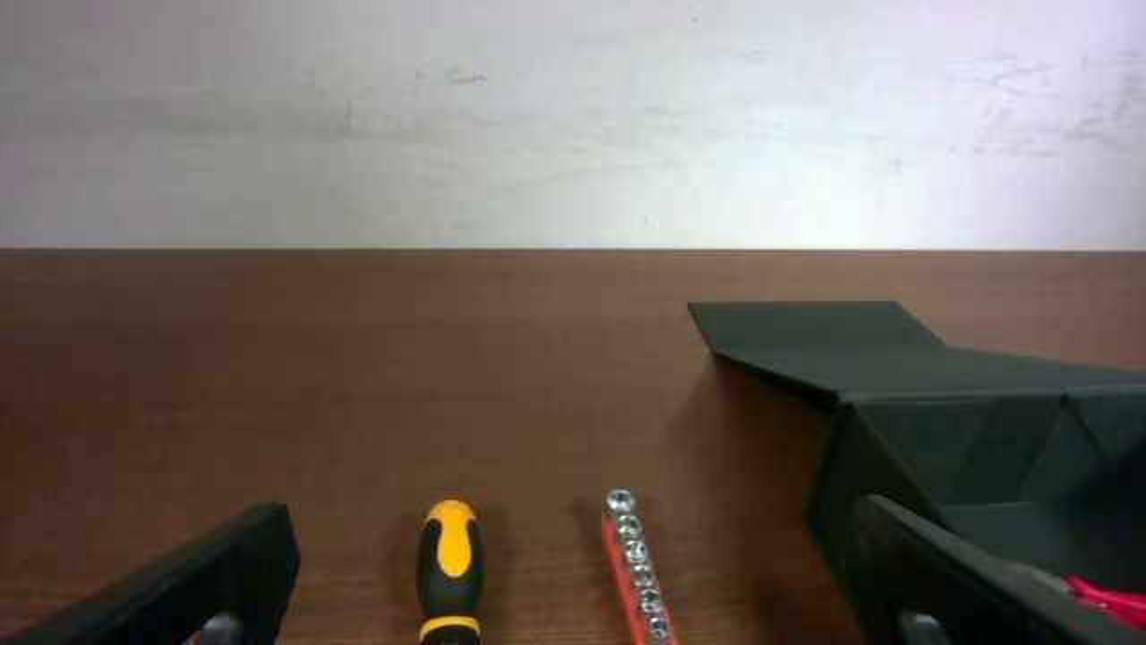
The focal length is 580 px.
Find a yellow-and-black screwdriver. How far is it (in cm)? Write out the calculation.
Location: (452, 570)
Endpoints: (416, 572), (482, 572)
Size in the image = 482 − 416 = 66 px
True size ≈ 2.9 cm
Distance = focal length × true size ÷ size in the image = 580 × 2.9 ÷ 66 = 25.5 cm
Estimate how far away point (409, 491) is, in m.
0.33
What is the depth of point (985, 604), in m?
0.07
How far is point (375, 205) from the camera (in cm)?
59.8
